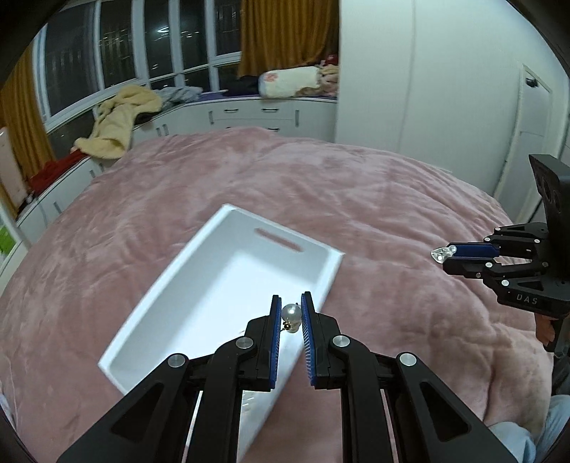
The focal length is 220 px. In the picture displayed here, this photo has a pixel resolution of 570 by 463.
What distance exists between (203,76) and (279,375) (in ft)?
9.339

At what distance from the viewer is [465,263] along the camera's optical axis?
14.5 cm

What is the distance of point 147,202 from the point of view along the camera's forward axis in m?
0.448

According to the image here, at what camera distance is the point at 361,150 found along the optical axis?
2.304 ft

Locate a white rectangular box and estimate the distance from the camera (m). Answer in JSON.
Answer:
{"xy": [322, 281], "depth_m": 0.254}

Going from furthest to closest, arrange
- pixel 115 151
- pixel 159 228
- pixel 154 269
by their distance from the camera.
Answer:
1. pixel 115 151
2. pixel 159 228
3. pixel 154 269

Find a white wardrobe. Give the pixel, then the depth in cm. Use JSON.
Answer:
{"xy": [428, 89], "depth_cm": 78.5}

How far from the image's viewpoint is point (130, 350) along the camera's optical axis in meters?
0.187

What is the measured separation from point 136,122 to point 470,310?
207.3 centimetres

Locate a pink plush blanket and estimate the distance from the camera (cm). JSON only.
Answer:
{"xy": [356, 199], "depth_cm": 51.1}

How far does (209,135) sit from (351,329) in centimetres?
78.8

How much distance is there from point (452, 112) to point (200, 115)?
197.7cm

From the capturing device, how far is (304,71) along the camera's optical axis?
1.172 meters

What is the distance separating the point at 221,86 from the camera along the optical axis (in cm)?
192.1

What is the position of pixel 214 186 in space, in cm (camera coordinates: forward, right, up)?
(51.7, -18.3, 15.0)

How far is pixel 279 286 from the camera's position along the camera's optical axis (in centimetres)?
35.2

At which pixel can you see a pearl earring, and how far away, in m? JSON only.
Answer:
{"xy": [290, 313], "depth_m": 0.120}

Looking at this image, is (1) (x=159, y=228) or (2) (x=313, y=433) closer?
(2) (x=313, y=433)

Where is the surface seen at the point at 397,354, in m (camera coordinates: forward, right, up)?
(0.266, 0.162, -0.161)

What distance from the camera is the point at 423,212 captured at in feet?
1.506

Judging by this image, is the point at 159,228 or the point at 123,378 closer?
the point at 123,378
